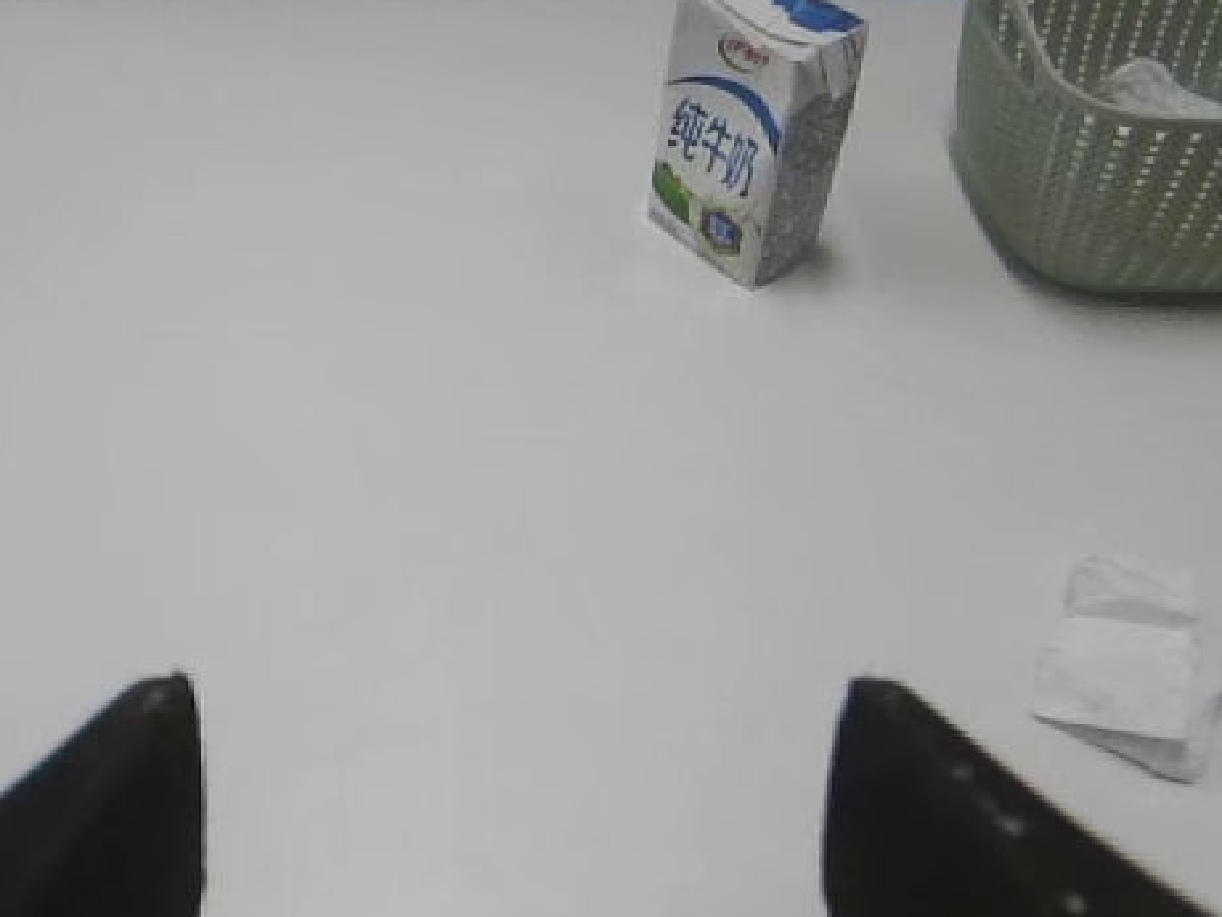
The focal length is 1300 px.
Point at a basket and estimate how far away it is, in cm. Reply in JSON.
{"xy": [1109, 197], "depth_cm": 46.9}
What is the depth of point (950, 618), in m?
0.416
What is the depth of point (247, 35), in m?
0.653
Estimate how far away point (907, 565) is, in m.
0.429
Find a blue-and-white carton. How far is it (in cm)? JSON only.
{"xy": [762, 72], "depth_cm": 46.5}
